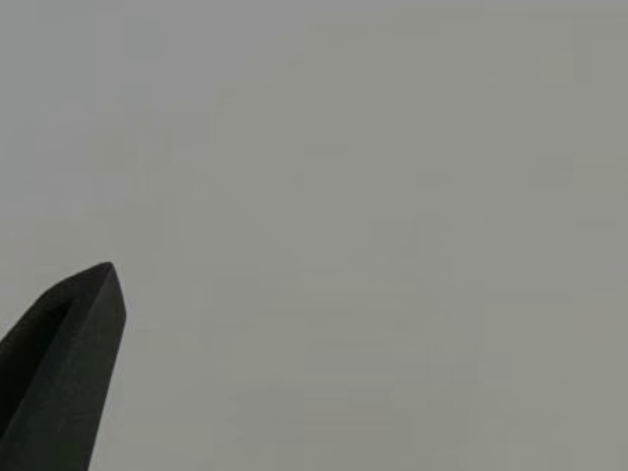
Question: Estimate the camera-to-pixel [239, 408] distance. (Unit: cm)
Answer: 24.9

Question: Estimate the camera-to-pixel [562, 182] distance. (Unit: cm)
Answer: 32.8

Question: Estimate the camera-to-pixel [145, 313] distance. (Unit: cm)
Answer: 28.5

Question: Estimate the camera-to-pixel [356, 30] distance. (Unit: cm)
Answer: 44.3

